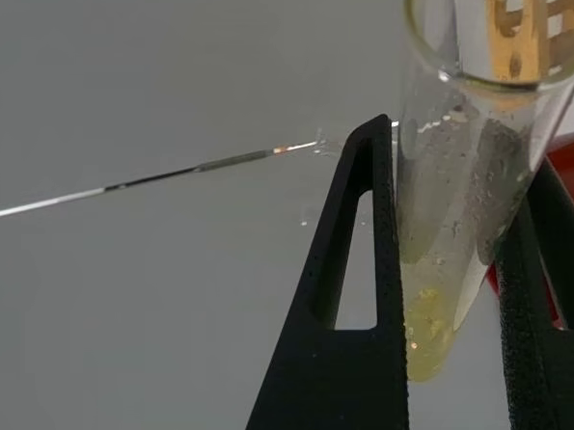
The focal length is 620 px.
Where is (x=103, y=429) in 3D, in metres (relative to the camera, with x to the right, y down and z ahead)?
(-0.112, 0.133, 0.424)

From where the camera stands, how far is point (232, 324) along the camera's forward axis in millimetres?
433

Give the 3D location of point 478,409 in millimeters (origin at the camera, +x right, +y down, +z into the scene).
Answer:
(151, 152, 483)

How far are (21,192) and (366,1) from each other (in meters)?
0.252

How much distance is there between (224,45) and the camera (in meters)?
0.409

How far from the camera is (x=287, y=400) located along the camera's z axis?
7.6cm

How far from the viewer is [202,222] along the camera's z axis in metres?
0.420

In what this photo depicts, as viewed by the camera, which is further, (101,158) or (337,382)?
(101,158)

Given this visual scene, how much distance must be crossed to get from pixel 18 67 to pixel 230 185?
14.2 cm

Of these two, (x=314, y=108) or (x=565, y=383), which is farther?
(x=314, y=108)

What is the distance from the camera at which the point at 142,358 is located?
42.4 cm

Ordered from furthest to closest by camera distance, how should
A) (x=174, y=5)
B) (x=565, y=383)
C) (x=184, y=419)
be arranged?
(x=184, y=419) > (x=174, y=5) > (x=565, y=383)

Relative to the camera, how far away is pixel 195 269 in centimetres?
42.3

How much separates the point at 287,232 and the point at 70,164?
14.1cm

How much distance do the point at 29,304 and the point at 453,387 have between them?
0.982ft

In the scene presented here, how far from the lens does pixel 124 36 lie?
0.397 metres

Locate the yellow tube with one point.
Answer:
[478,137]

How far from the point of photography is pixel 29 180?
39.7cm
